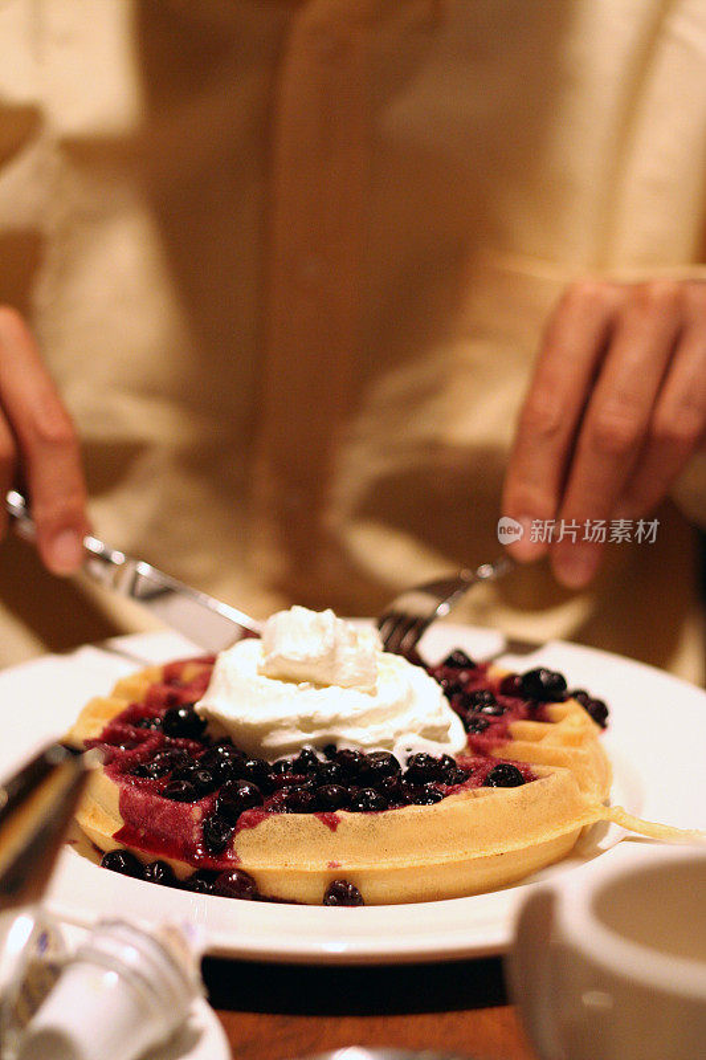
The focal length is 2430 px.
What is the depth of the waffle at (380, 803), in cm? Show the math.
Endpoints: (78, 825), (627, 818)
True span ≈ 14.7 cm
Span in pixels = √((627 − 78)² + (825 − 818)²) = 549 px
Distance from the camera = focal length × true span ÷ span in pixels = 2430 × 14.7 ÷ 549 = 65.1 cm
